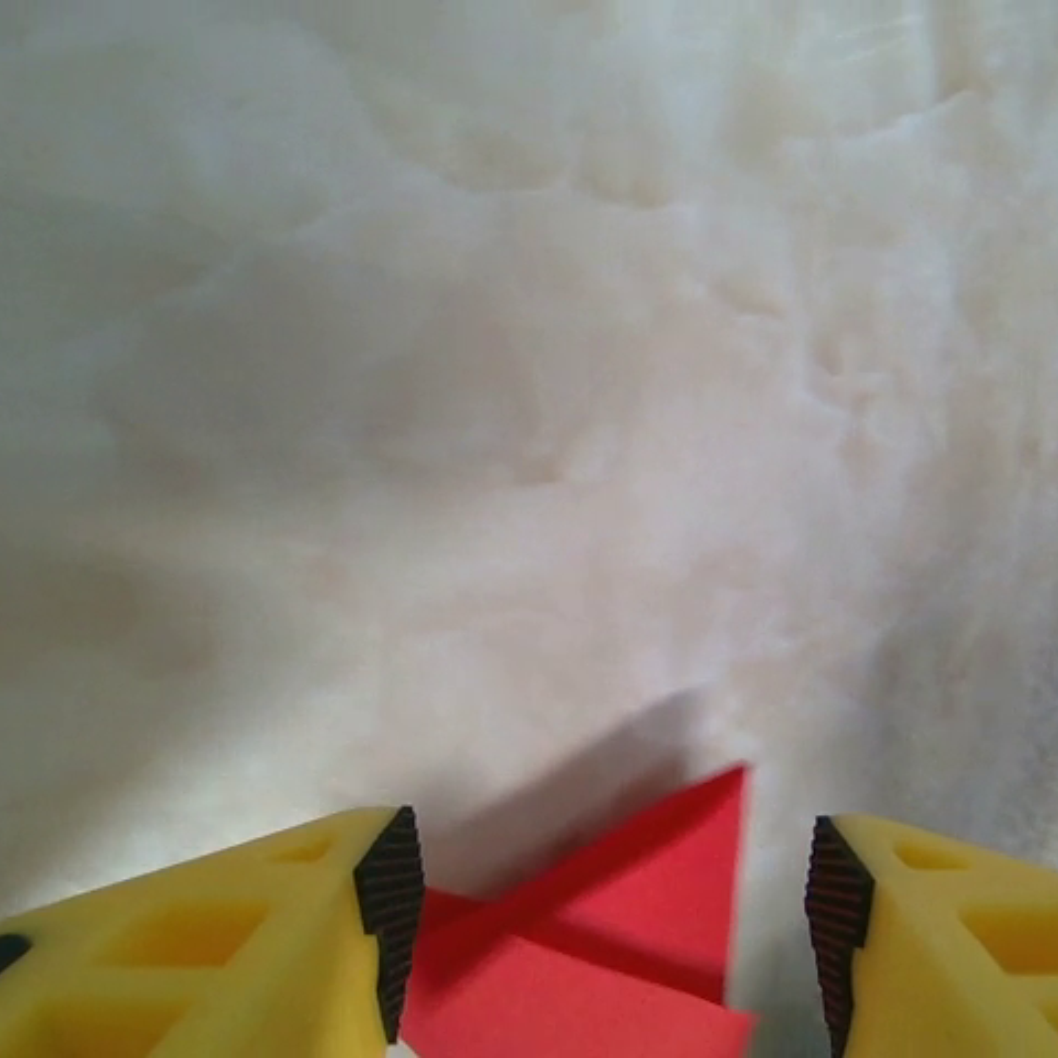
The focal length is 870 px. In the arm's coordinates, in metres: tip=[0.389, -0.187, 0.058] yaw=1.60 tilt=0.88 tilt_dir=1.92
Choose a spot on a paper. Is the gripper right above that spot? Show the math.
Paper: at (644, 882)
Going straight down, the gripper lands at: (389, 740)
Offset right in the picture ~ 0.037 m
Offset up in the picture ~ -0.033 m
Picture right, in the arm's axes = (cos(yaw), sin(yaw)) = (cos(1.60), sin(1.60)) = (-0.029, 1.000)
Picture up, in the arm's axes = (-sin(yaw), cos(yaw)) = (-1.000, -0.029)
Move = offset right * picture right + offset up * picture up = 0.037 * (-0.029, 1.000) + (-0.033) * (-1.000, -0.029) = (0.032, 0.038) m
Goal = tip + move = (0.389, -0.187) + (0.032, 0.038) = (0.421, -0.149) m
Length of the move = sqrt(0.032**2 + 0.038**2) = 0.050 m
Lined up (within 0.02 m)? 0.050 >= 0.02, so no
